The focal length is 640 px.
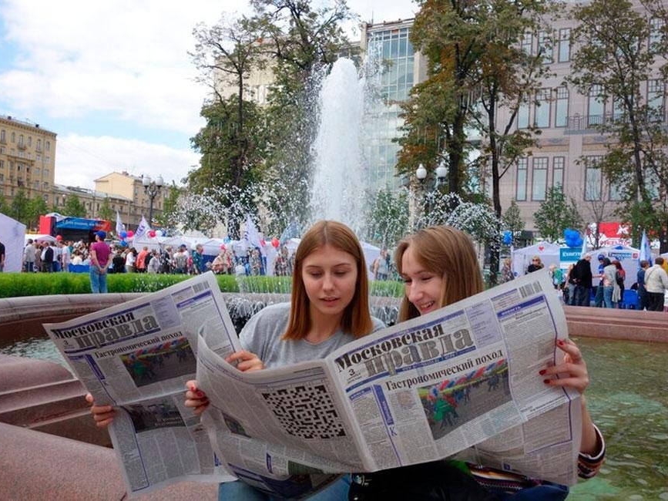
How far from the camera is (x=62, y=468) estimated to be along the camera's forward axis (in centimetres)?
215

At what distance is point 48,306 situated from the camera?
27.7 ft

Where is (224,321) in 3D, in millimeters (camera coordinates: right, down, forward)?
(-285, 186, 1683)

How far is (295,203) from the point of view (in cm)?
2722

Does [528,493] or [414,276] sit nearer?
[528,493]

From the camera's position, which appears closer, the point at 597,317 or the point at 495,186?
the point at 597,317

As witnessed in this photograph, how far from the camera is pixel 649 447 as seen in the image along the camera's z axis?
3.87 meters

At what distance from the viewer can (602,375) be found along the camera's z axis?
20.8ft

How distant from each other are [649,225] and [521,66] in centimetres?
694

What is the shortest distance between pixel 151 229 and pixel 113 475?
2509 cm

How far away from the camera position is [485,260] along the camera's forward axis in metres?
25.1

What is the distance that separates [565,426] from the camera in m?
1.47

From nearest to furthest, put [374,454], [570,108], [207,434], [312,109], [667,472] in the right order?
[374,454]
[207,434]
[667,472]
[312,109]
[570,108]

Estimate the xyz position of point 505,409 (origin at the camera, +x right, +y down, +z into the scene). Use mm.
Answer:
(383, 355, 1431)

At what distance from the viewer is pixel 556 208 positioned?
110 ft

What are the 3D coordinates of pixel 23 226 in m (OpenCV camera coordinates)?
(-8.80, -0.69, 18.34)

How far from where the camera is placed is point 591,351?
26.5 feet

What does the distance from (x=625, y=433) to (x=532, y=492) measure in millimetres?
3097

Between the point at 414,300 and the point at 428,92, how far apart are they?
756 inches

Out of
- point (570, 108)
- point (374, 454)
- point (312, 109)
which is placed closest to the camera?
point (374, 454)

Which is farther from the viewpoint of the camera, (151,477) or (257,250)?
(257,250)

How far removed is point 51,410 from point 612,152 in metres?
23.1

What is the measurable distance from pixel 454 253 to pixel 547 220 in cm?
3530
